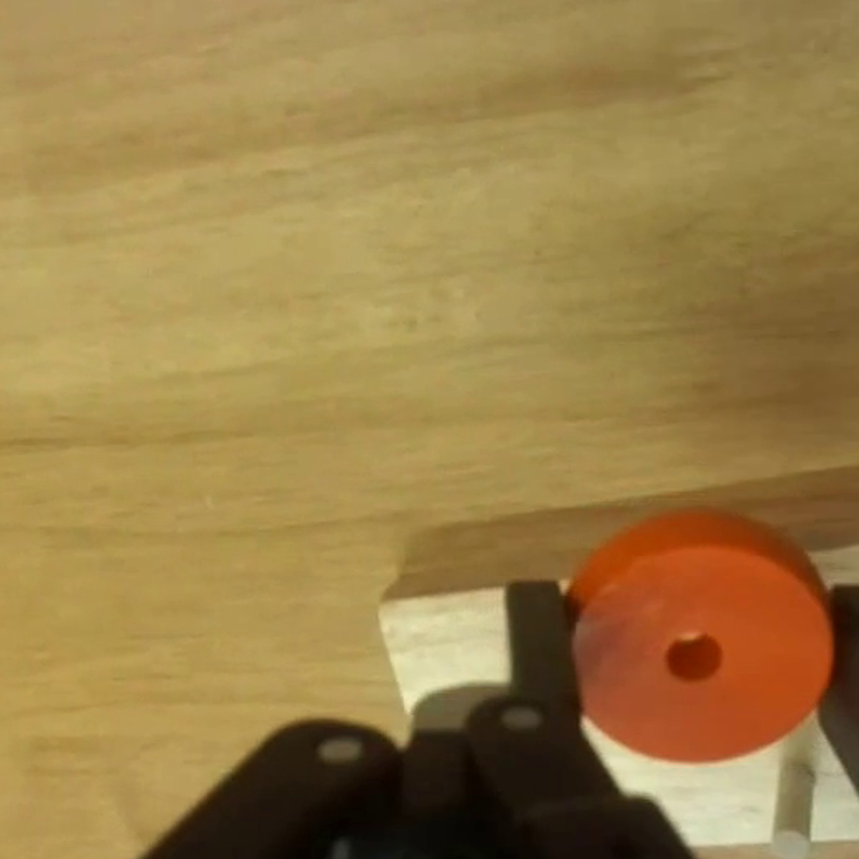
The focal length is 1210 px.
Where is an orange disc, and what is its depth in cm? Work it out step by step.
Location: (702, 629)
Endpoints: (679, 512), (723, 758)
Size in pixels = √((723 - 679)² + (758 - 512)²) = 250 px
Physical size ≈ 3.5 cm
Depth = focal length × physical size / size in pixels = 1210 × 3.5 / 250 = 16.9 cm
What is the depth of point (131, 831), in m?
0.275
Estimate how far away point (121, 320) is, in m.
0.227
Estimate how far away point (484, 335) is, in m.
0.207
